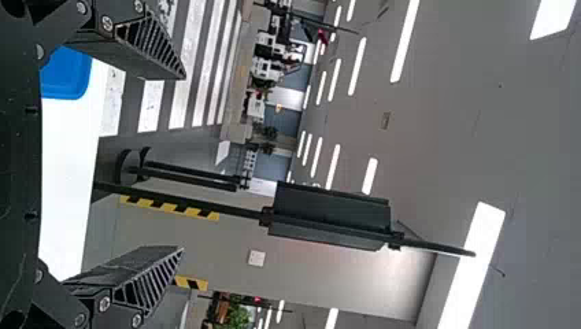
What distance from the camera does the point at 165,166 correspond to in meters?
2.577

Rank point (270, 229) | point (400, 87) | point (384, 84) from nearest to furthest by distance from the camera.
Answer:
point (270, 229)
point (400, 87)
point (384, 84)

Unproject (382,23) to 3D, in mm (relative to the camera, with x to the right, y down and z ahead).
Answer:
(1630, -2471, 5239)

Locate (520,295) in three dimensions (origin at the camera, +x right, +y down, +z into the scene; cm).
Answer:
(134.9, 78.3, 173.3)

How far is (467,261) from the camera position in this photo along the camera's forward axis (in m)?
2.181

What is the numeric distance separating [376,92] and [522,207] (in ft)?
11.074

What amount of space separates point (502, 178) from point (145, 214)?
2610 mm

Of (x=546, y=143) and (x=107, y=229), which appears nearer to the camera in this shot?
(x=546, y=143)

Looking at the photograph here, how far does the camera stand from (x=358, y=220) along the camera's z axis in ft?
5.624

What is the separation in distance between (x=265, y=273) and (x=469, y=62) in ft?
8.462

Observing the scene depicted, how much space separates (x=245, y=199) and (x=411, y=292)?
1.647m

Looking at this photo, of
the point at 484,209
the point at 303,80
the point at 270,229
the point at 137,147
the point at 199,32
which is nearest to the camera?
the point at 270,229

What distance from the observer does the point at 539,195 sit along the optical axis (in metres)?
1.749

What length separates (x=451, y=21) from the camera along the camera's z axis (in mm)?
3076

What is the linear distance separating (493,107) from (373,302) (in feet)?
6.075

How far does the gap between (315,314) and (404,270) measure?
10.507ft

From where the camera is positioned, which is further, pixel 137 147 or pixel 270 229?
pixel 137 147

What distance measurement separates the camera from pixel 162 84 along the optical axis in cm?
266.7

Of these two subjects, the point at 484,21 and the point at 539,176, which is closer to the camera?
the point at 539,176

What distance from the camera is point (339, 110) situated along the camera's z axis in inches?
286.14

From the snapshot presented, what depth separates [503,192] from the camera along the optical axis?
1.999 m

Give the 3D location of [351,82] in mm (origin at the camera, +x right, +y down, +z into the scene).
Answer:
(1338, -1779, 6585)

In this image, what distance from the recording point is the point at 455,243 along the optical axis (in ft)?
7.756
